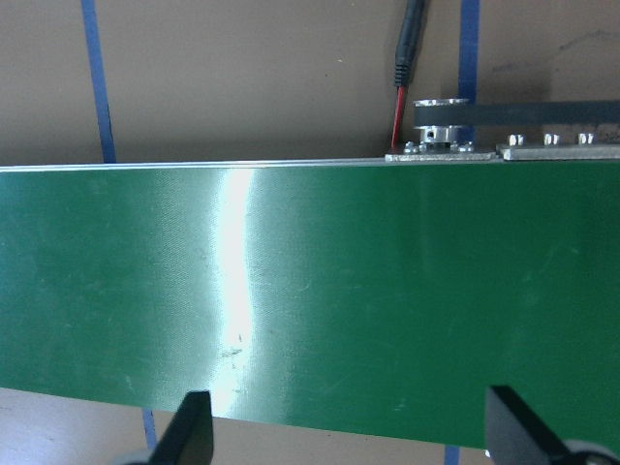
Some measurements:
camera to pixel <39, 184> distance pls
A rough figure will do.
~10 inches
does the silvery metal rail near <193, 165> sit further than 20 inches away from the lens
no
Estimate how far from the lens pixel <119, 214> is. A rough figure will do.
~10 inches
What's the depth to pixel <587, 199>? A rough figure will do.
~7 inches
